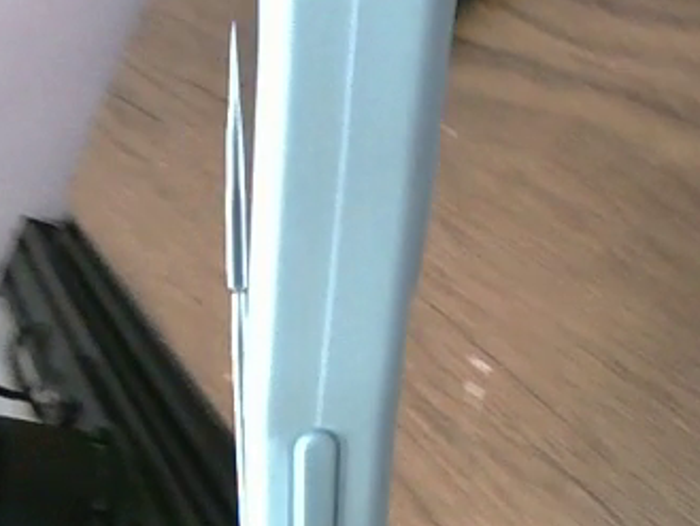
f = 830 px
Operator: Quick one: depth of the surface at (409, 403)? Give it in centimetres.
Robot: 28.3
Operator: distance from camera to the surface at (677, 416)? Give it in centimetres.
Robot: 21.3
Operator: What is the depth value of the surface at (94, 282)? Give it in centimetres.
Robot: 51.4
Operator: What's the distance to the surface at (177, 305) from the camera position? Give it in centimetres.
Robot: 42.5
Operator: The surface at (52, 299) and the surface at (562, 335): which of them is farther from the lens?
Robot: surface at (52, 299)
Operator: Camera-to-surface at (598, 86) range? Give it in centimetres.
Robot: 26.6
Operator: Length of the straight line joining the surface at (598, 86) and the surface at (94, 282)? Give it in centimetres.
Robot: 34.9
Operator: Can you measure the surface at (409, 403) to the surface at (52, 299)? Give it in centimetres.
Robot: 35.5
